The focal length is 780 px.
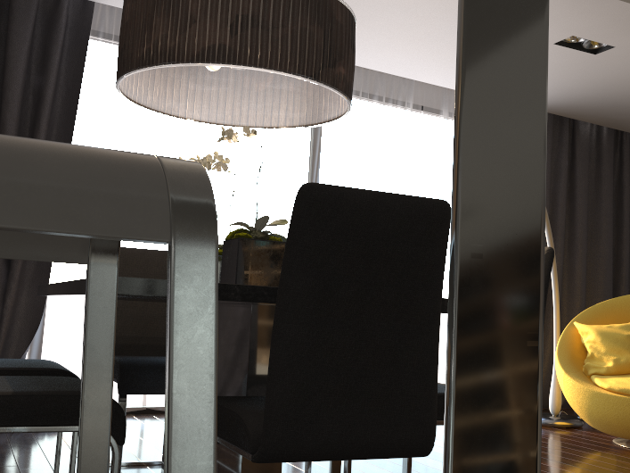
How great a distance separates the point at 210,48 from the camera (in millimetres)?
2317

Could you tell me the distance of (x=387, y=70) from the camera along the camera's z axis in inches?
224

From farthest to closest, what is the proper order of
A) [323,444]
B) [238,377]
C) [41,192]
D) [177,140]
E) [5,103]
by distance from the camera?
[177,140] → [5,103] → [238,377] → [323,444] → [41,192]

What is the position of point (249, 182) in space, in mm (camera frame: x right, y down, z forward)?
(-464, -388, 5652)

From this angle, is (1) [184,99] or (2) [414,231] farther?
(1) [184,99]

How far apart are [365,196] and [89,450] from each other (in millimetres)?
946

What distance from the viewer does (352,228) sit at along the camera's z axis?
5.32ft

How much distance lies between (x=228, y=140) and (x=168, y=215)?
74.5 inches

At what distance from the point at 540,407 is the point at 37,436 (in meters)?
4.15

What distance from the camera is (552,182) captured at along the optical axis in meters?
6.79

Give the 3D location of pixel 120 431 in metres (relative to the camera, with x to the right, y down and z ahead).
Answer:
(-0.47, 0.47, 1.94)

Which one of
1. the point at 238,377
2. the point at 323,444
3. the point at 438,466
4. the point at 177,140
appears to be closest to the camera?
the point at 323,444

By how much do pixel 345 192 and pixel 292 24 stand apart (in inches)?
37.6

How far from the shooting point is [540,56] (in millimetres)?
493

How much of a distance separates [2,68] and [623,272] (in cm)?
540

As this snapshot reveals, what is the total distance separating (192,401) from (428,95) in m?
6.30

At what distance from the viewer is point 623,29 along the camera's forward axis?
462cm

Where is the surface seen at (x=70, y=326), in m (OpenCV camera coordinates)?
(-1.54, 0.56, 5.05)

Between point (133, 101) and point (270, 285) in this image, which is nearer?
point (270, 285)

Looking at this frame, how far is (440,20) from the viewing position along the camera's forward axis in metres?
4.68

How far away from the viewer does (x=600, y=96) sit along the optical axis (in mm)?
5991

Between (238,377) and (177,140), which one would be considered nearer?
(238,377)

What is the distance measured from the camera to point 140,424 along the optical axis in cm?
479
